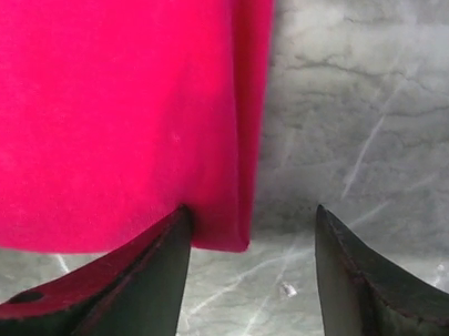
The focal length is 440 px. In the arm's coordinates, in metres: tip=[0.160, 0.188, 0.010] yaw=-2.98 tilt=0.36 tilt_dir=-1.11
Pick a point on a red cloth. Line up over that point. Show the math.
Red cloth: at (87, 38)
Spot straight below the gripper: (251, 220)
Error right in the image ≈ -0.045 m
Error up in the image ≈ 0.061 m
Image right, in the arm's axes = (cos(yaw), sin(yaw)) = (cos(-2.98), sin(-2.98)) = (-0.987, -0.161)
Image up, in the arm's axes = (-sin(yaw), cos(yaw)) = (0.161, -0.987)
Move = error right · image right + error up · image up = -0.045 · (-0.987, -0.161) + 0.061 · (0.161, -0.987) = (0.054, -0.053) m
Goal = tip + move = (0.160, 0.188) + (0.054, -0.053) = (0.214, 0.135) m
Length of the move = √(0.054² + (-0.053)²) = 0.076 m
Lined up to begin with (within 0.02 m)? 0.076 ≥ 0.02, so no
